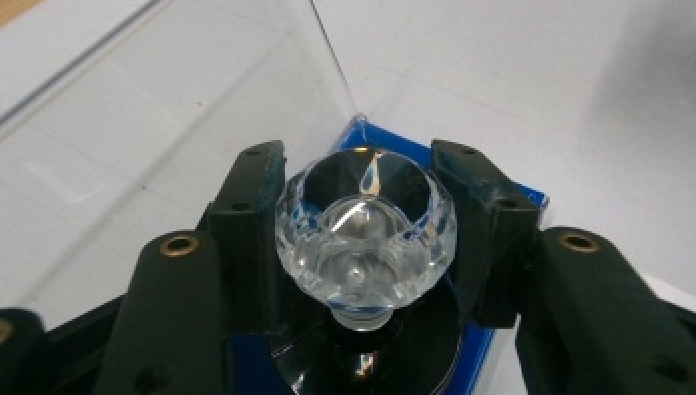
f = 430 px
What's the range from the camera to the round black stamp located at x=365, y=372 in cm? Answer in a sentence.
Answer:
I'd estimate 11.1 centimeters.
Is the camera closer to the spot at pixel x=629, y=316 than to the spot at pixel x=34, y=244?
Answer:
Yes.
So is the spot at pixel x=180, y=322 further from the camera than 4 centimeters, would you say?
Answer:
Yes.
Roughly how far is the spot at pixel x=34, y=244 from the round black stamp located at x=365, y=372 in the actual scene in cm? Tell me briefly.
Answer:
approx 15.0 centimeters
